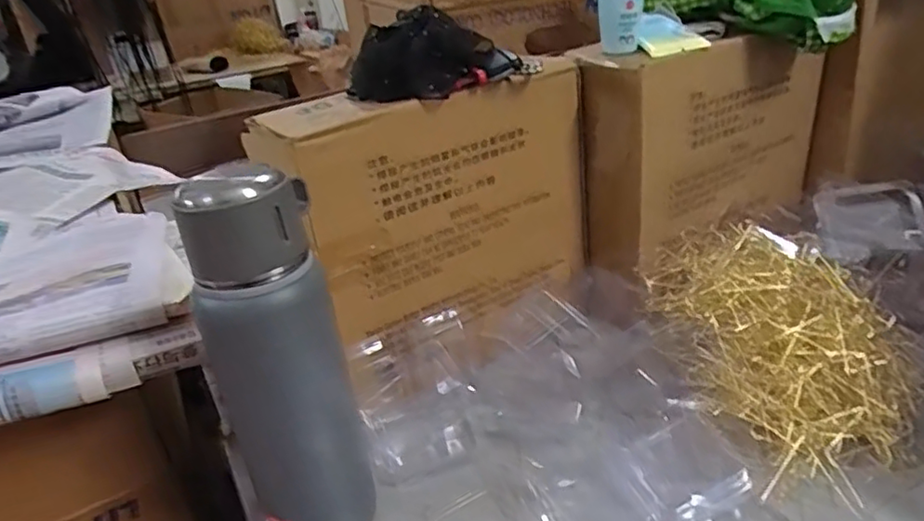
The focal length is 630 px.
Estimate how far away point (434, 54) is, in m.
0.484
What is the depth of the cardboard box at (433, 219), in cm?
59.0
